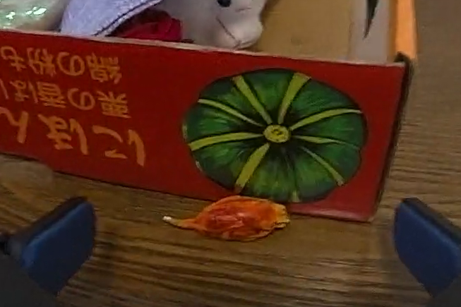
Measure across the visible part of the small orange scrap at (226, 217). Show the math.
True span ≈ 1.5 cm
Opposite edges: (224, 239), (228, 196)
Span in the image = √((228 − 224)² + (239 − 196)²) = 43 px
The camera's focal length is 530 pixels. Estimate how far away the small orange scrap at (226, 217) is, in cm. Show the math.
Depth = focal length × true span ÷ span in the image = 530 × 1.5 ÷ 43 = 18.5 cm
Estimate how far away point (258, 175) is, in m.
0.180
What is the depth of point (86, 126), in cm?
18.5
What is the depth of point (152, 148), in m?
0.183
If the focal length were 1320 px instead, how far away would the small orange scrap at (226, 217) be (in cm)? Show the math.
Depth = focal length × true span ÷ span in the image = 1320 × 1.5 ÷ 43 = 46.0 cm
